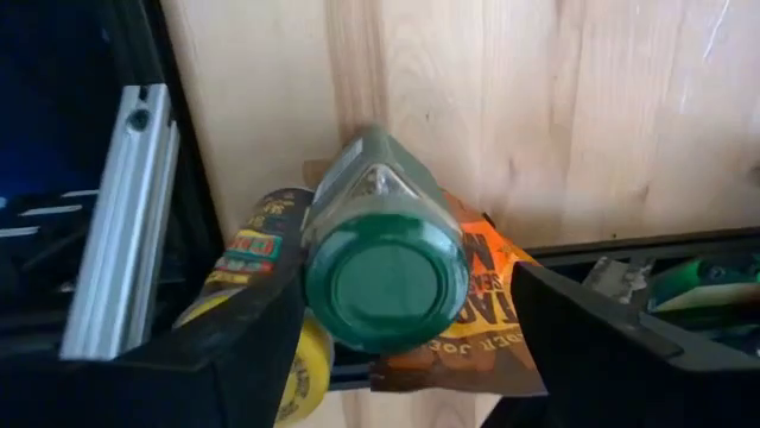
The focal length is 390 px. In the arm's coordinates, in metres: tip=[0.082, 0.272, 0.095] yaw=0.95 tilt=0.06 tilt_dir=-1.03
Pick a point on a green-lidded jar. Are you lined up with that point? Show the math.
Green-lidded jar: at (386, 271)
Where the gripper would land: (418, 279)
Gap right in the image ≈ -0.009 m
Gap up in the image ≈ 0.008 m
Image right, in the arm's axes = (cos(yaw), sin(yaw)) = (cos(0.95), sin(0.95)) = (0.582, 0.813)
Image up, in the arm's axes = (-sin(yaw), cos(yaw)) = (-0.813, 0.582)
Move = gap right × image right + gap up × image up = -0.009 × (0.582, 0.813) + 0.008 × (-0.813, 0.582) = (-0.012, -0.003) m
New position = tip + move = (0.082, 0.272) + (-0.012, -0.003) = (0.070, 0.269) m
Distance to move = √((-0.012)² + (-0.003)²) = 0.012 m
Lined up (within 0.02 m)? 0.012 < 0.02, so yes
